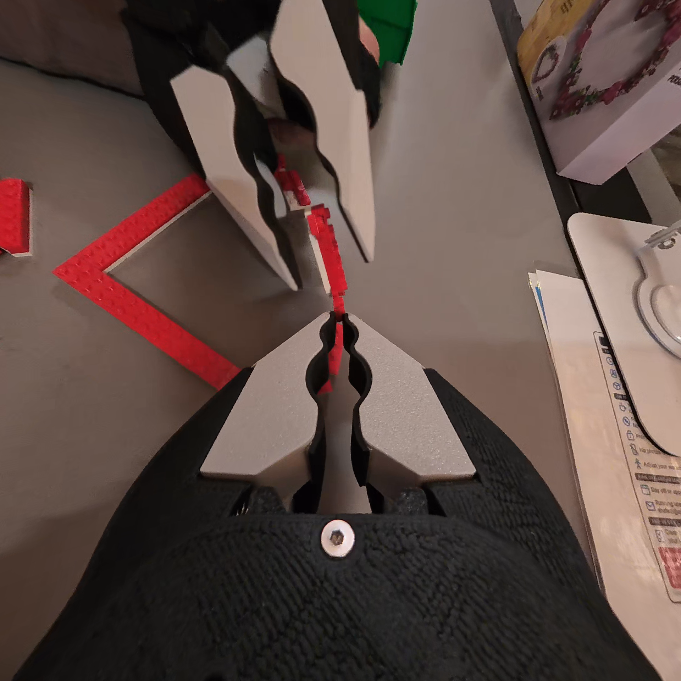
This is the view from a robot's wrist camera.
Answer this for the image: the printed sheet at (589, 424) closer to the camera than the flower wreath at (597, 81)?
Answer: yes
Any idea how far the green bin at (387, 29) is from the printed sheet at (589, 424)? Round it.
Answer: About 14 in apart.
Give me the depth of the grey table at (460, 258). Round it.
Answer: Close to 9 in.
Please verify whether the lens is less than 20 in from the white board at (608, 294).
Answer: yes
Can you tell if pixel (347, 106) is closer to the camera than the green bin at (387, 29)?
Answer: yes
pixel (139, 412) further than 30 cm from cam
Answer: no
